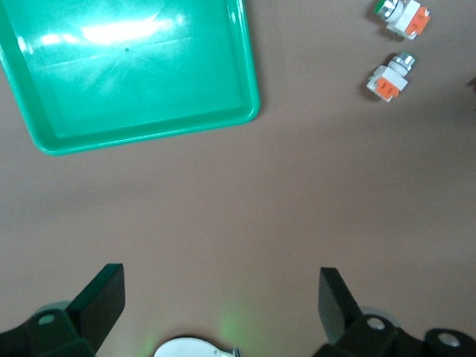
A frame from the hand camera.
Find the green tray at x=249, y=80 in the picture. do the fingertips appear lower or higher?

lower

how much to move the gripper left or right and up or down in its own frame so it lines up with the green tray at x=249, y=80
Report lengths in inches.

0.7 inches to the right, 5.7 inches up

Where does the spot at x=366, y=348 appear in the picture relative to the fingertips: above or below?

below

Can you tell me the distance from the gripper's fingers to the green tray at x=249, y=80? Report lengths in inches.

~13.0 inches

